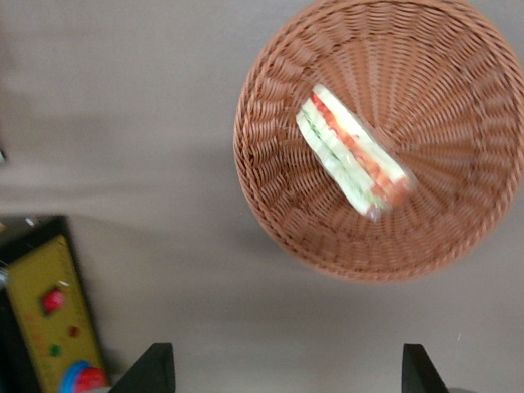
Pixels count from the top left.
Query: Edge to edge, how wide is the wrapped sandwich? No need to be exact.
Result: 51mm
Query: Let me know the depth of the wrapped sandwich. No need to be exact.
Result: 321mm
